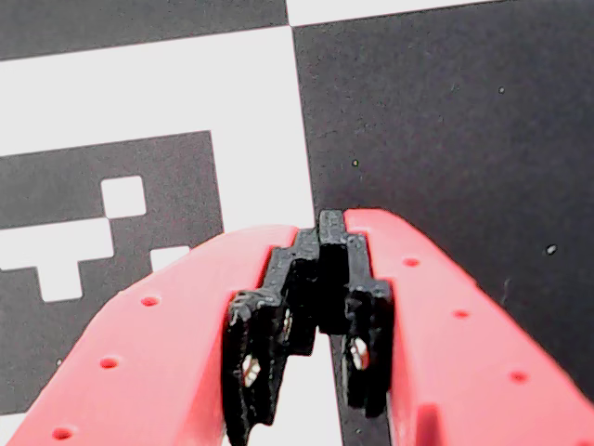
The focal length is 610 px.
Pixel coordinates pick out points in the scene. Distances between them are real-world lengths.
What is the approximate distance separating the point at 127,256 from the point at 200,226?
0.011 m

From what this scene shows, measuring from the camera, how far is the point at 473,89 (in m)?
0.080

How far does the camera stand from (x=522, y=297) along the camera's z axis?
0.082 meters

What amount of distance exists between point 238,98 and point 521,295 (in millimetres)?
47

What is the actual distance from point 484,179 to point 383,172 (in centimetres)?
1.4

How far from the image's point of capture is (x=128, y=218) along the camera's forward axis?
0.083m

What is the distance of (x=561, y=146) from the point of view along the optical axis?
0.262ft

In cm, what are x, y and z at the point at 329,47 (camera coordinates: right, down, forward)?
(0.1, -2.3, 8.0)

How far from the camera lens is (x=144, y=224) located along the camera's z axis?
83mm

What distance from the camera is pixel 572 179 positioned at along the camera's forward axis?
0.080 m

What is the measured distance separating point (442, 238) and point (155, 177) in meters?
0.040

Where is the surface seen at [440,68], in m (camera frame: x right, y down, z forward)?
(0.016, -0.020, 0.080)

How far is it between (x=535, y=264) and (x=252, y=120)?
4.3 cm

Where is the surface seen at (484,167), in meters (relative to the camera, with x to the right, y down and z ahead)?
(0.022, -0.007, 0.081)

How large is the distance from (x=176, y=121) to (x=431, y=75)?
0.113 feet

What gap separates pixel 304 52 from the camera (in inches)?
3.17

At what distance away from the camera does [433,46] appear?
80mm

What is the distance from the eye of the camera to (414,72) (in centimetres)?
8.0
